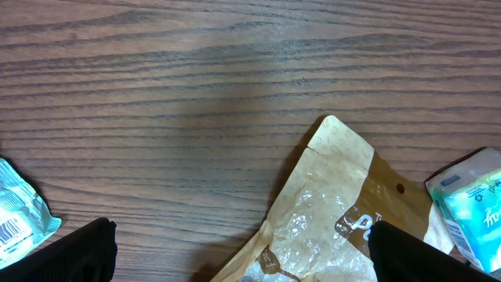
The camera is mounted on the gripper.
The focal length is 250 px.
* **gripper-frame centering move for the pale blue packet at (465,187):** 14.2 centimeters to the right; 2.5 centimeters down
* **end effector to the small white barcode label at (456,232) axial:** 6.7 centimeters
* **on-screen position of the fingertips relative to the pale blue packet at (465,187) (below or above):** below
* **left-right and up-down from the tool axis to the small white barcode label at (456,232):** 15.0 centimeters to the right; 6.5 centimeters down
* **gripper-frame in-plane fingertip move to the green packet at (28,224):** 15.5 centimeters to the left; 5.7 centimeters down
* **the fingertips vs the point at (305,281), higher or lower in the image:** higher
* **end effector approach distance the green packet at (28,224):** 6.3 centimeters
